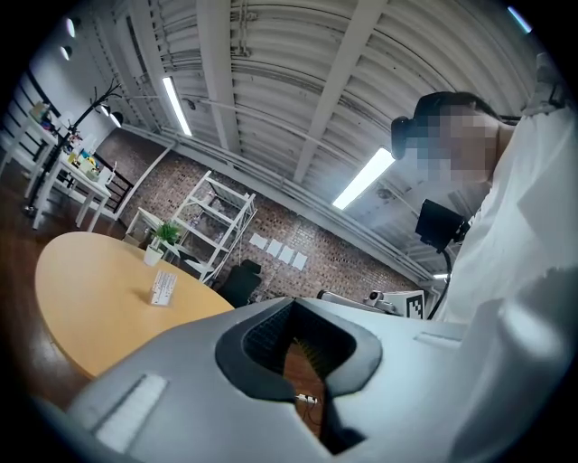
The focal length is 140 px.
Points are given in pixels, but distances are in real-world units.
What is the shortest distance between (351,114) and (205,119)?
3.136m

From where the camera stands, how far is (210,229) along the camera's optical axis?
8.315 ft

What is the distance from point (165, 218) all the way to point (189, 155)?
1824mm

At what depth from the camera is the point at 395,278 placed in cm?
302.1

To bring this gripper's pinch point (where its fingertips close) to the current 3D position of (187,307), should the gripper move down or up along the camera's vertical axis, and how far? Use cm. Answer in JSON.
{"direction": "down", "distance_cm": 33.4}

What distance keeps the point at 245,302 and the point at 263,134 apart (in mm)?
2981

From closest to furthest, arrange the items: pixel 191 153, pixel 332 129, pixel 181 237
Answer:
pixel 332 129
pixel 181 237
pixel 191 153

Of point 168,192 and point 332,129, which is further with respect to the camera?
point 168,192

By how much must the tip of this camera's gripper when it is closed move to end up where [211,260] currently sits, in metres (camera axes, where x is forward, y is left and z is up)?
(1.730, 1.205, -0.408)

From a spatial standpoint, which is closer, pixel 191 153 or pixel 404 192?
pixel 404 192

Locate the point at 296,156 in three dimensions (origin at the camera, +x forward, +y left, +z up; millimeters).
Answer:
(2418, -90, 1400)

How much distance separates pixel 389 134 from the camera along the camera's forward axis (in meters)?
1.293

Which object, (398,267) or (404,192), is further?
(398,267)

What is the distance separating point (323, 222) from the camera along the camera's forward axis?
3.047m

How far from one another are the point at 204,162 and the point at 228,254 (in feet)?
8.131

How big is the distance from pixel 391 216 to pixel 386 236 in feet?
3.497

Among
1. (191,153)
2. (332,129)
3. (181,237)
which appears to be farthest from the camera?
(191,153)

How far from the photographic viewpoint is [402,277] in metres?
3.072

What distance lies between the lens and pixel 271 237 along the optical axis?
9.224 feet

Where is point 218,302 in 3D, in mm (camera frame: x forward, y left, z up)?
(797, 502, -493)

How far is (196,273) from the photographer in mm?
2218

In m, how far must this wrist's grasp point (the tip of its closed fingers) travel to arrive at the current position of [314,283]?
2.835

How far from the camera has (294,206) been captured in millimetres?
3022

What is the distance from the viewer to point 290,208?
9.821ft

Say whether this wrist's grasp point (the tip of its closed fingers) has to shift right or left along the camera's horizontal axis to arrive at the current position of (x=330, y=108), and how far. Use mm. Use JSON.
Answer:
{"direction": "right", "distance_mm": 415}

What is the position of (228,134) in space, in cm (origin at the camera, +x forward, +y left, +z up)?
(216.1, 122.7, 184.3)

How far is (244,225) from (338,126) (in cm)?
237.6
